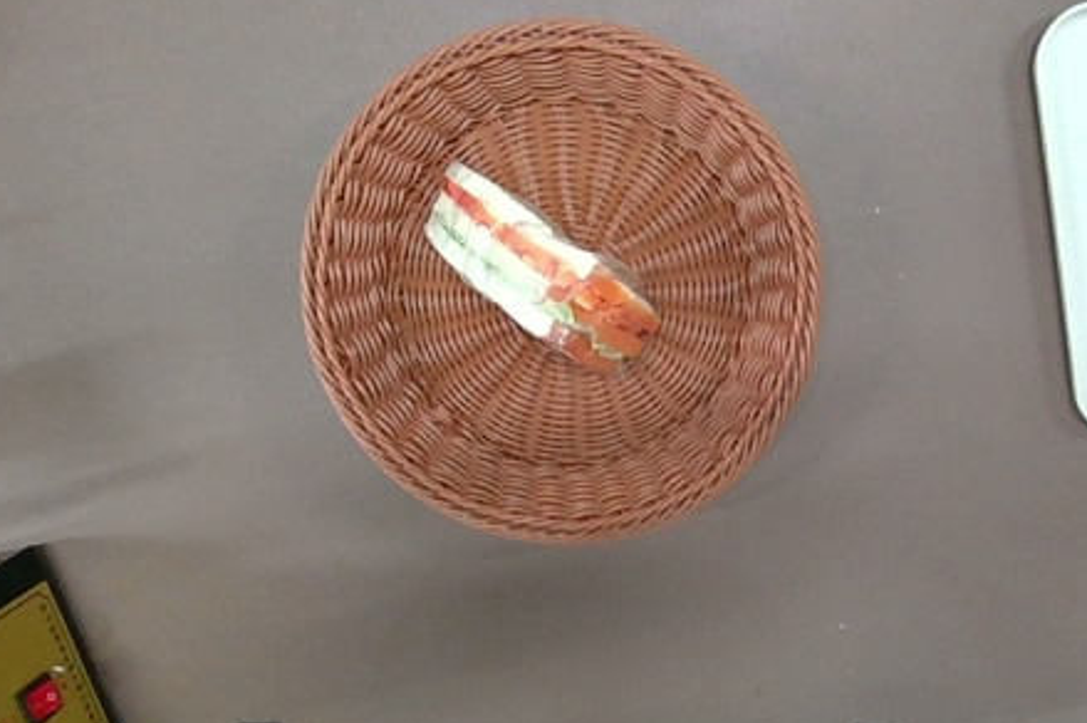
Q: If I drew a straight line from the round reddish-brown basket at (x=610, y=129) to the triangular white-bread sandwich at (x=555, y=285), how long would it be? Give it in m. Reply in plain English.
A: Between the round reddish-brown basket at (x=610, y=129) and the triangular white-bread sandwich at (x=555, y=285), the distance is 0.139 m.
Q: Measure the triangular white-bread sandwich at (x=555, y=285) for me, longest side. Give it in m. Reply in plain English.
A: Along its longest axis, the triangular white-bread sandwich at (x=555, y=285) measures 0.147 m.
Q: I need the width of the round reddish-brown basket at (x=610, y=129). Give it in m. Reply in plain English.
A: Side to side, the width of the round reddish-brown basket at (x=610, y=129) is about 0.290 m.
Q: Between the round reddish-brown basket at (x=610, y=129) and the triangular white-bread sandwich at (x=555, y=285), which is further from where the shot was taken? Reply in plain English.
A: Between the triangular white-bread sandwich at (x=555, y=285) and the round reddish-brown basket at (x=610, y=129), the object deeper in the scene is the round reddish-brown basket.
Q: how wide the triangular white-bread sandwich at (x=555, y=285) is? Give it in m. Reply in plain English.
A: The triangular white-bread sandwich at (x=555, y=285) is roughly 0.046 m across.
